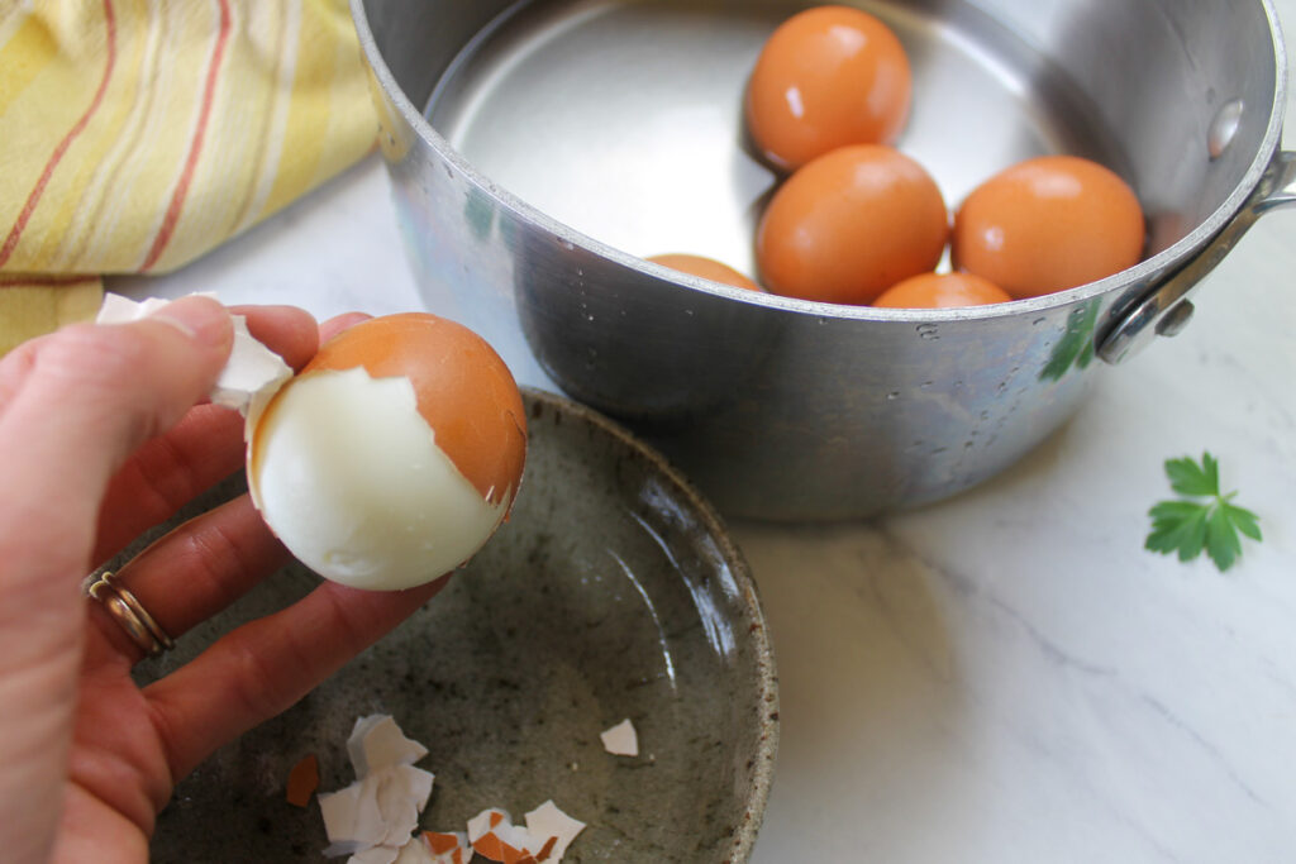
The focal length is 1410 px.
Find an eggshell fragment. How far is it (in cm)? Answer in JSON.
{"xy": [239, 367], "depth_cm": 23.4}
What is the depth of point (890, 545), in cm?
33.2
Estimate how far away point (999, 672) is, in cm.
31.5
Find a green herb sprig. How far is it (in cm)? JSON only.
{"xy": [1200, 516], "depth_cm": 33.0}
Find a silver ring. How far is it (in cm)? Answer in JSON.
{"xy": [129, 614], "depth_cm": 26.5}
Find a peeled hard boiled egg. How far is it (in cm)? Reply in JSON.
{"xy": [390, 452], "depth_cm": 23.4}
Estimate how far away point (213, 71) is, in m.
0.35
